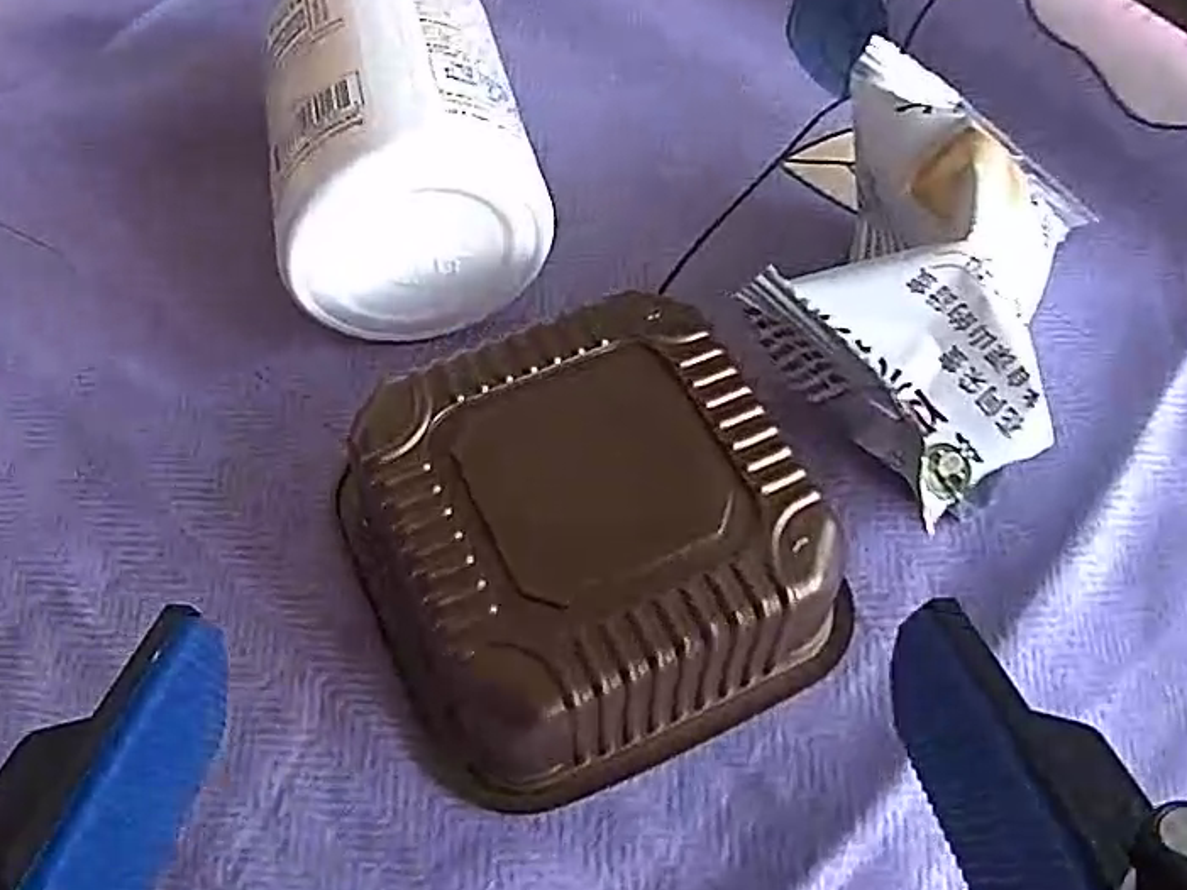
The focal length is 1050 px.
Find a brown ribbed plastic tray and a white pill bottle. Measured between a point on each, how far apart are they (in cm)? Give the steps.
Brown ribbed plastic tray: at (595, 543), depth ≈ 13.2 cm
White pill bottle: at (397, 126), depth ≈ 15.9 cm
Difference across the image ≈ 6.7 cm
Depth difference = 15.9 - 13.2 = 2.7 cm
Straight-line distance = √(difference across the image² + depth difference²) = √(6.7² + 2.7²) = 7.2 cm
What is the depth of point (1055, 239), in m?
0.18
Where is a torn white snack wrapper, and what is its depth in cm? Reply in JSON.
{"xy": [930, 295], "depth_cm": 14.9}
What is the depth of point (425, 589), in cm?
12.9
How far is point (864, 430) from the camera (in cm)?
15.6
